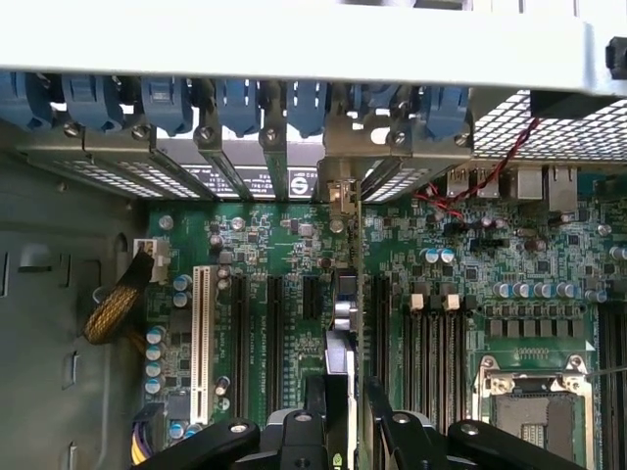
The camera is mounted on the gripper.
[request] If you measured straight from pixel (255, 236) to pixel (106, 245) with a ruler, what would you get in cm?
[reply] approx. 7.9 centimeters
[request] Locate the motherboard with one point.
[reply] (470, 264)
